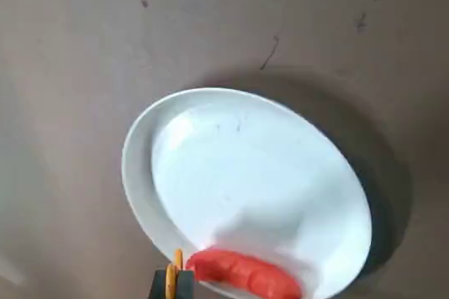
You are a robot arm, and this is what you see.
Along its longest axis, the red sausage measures 3.6in.
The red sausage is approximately 1.0in in width.
